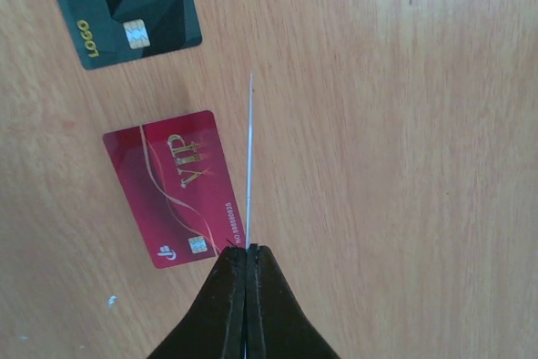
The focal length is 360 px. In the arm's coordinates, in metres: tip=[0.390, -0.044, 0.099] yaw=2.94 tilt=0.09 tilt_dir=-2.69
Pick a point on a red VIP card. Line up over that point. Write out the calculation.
Red VIP card: at (168, 161)
Going straight down, the gripper lands at: (234, 139)
Gap right in the picture ≈ -0.033 m
Gap up in the picture ≈ -0.010 m
Picture right, in the arm's axes = (cos(yaw), sin(yaw)) = (cos(2.94), sin(2.94)) = (-0.980, 0.200)
Picture up, in the arm's axes = (-sin(yaw), cos(yaw)) = (-0.200, -0.980)
Move = gap right * picture right + gap up * picture up = -0.033 * (-0.980, 0.200) + (-0.010) * (-0.200, -0.980) = (0.034, 0.003) m
New position = tip + move = (0.390, -0.044) + (0.034, 0.003) = (0.424, -0.041) m
Distance to move = sqrt(0.034^2 + 0.003^2) = 0.034 m
Already lined up (within 0.02 m)? 0.034 >= 0.02, so no
